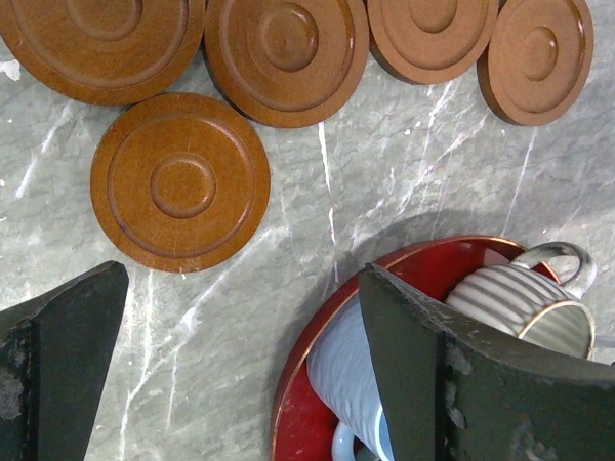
After going 300 mm forward, am I still short of the red tray at (433, 263)? True or false? -> False.
After going 35 mm forward, am I still short of the ribbed grey-white mug at (529, 306)? True or false? -> True.
What's the distance between the gripper's fingertips and the light blue mug at (341, 378) (millimetres)? Answer in a sentence. -> From the end effector fingertips to the light blue mug at (341, 378) it is 153 mm.
Is the ribbed grey-white mug at (529, 306) left or right of the gripper, and by how much (millimetres)? Answer in a sentence. -> The arm's lateral step to align the jaws with the ribbed grey-white mug at (529, 306) is 188 mm right.
Which way is the red tray at (433, 263) from the fingertips, left or right, and how far (millimetres)? Answer in a sentence. -> The lateral offset of the red tray at (433, 263) from the gripper fingertips is 140 mm right.
